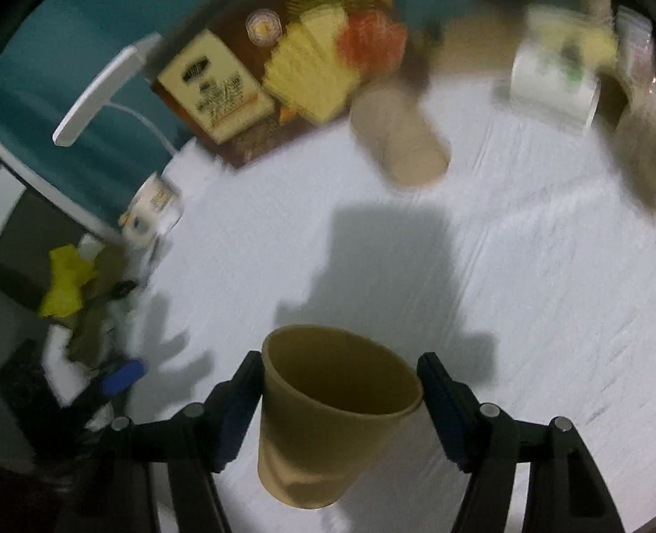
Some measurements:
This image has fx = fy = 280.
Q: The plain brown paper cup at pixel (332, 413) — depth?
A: ~75 millimeters
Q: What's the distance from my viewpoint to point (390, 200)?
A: ~237 millimeters
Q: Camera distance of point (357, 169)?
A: ~281 millimeters
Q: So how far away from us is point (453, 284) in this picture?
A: ~173 millimeters
